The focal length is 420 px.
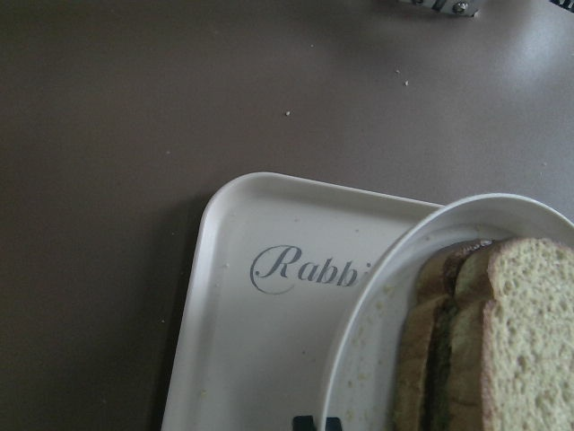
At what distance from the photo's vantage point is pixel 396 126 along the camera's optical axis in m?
0.269

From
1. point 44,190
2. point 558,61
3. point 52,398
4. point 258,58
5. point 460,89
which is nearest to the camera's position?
point 52,398

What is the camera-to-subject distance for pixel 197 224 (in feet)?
0.726

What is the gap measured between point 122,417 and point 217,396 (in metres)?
0.043

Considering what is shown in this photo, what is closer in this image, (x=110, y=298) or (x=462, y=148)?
(x=110, y=298)

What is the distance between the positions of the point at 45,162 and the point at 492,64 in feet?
0.988

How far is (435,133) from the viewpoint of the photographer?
0.899ft

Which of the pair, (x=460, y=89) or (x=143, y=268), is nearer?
(x=143, y=268)

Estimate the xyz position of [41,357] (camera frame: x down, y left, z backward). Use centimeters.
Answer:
(6.3, 11.1, -18.7)

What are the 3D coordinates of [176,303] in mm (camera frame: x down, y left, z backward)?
(43, 55, -207)

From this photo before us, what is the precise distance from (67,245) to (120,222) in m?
0.027

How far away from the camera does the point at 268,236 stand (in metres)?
0.225

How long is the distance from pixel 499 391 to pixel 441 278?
47 mm

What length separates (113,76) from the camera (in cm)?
23.6

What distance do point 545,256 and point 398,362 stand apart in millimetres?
73

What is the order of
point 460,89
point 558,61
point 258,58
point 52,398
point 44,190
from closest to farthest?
point 52,398
point 44,190
point 258,58
point 460,89
point 558,61

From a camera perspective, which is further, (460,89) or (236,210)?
(460,89)

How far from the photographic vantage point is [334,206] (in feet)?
0.783

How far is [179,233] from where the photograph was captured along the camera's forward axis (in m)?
0.218

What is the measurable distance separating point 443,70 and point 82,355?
0.281m

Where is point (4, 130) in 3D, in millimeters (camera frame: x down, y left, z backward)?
(-45, 146, -214)

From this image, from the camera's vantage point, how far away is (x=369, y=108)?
0.269 m

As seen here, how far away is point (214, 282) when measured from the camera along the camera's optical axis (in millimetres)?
212
